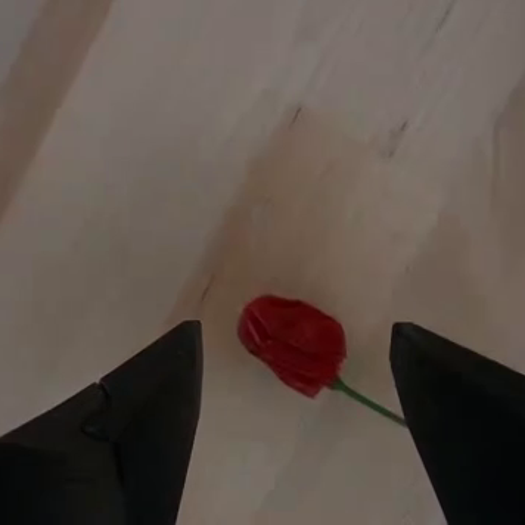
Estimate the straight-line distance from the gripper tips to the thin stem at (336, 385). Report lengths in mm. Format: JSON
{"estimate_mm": 22}

